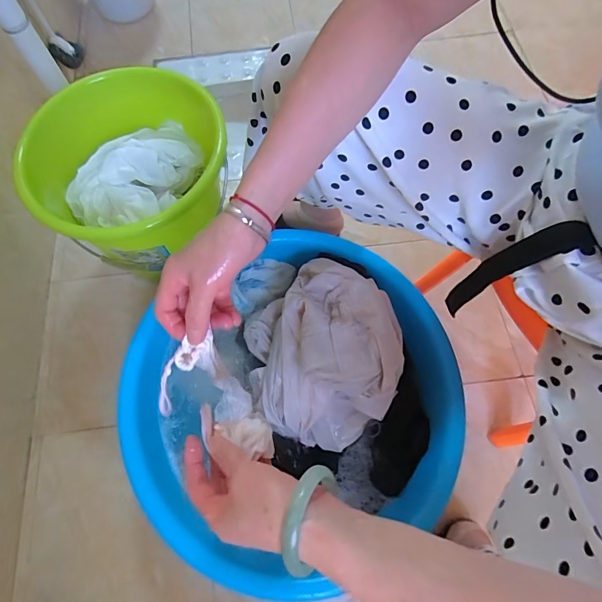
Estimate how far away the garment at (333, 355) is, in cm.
56.6
